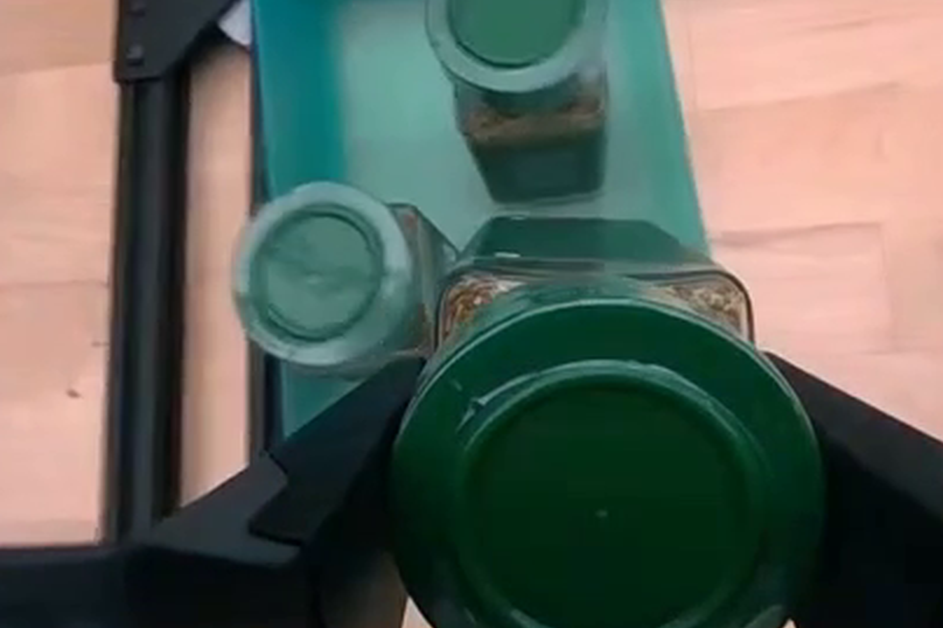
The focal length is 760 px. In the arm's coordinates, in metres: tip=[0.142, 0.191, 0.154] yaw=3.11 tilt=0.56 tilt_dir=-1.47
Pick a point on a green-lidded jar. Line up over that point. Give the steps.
Green-lidded jar: at (610, 477)
Where the gripper would land: (568, 395)
Error right in the image ≈ 0.003 m
Error up in the image ≈ -0.009 m
Image right, in the arm's axes = (cos(yaw), sin(yaw)) = (cos(3.11), sin(3.11)) = (-1.000, 0.032)
Image up, in the arm's axes = (-sin(yaw), cos(yaw)) = (-0.032, -1.000)
Move = error right × image right + error up × image up = 0.003 × (-1.000, 0.032) + (-0.009) × (-0.032, -1.000) = (-0.003, 0.009) m
New position = tip + move = (0.142, 0.191) + (-0.003, 0.009) = (0.139, 0.200) m
Length of the move = √((-0.003)² + 0.009²) = 0.009 m
Already lined up (within 0.02 m)? 0.009 < 0.02, so yes
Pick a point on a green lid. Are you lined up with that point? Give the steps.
Green lid: at (517, 1)
Where the gripper would land: (568, 395)
Error right in the image ≈ -0.010 m
Error up in the image ≈ 0.095 m
Image right, in the arm's axes = (cos(yaw), sin(yaw)) = (cos(3.11), sin(3.11)) = (-1.000, 0.032)
Image up, in the arm's axes = (-sin(yaw), cos(yaw)) = (-0.032, -1.000)
Move = error right × image right + error up × image up = -0.010 × (-1.000, 0.032) + 0.095 × (-0.032, -1.000) = (0.007, -0.095) m
New position = tip + move = (0.142, 0.191) + (0.007, -0.095) = (0.149, 0.096) m
Length of the move = √(0.007² + (-0.095)²) = 0.095 m
Lined up (within 0.02 m)? 0.095 ≥ 0.02, so no
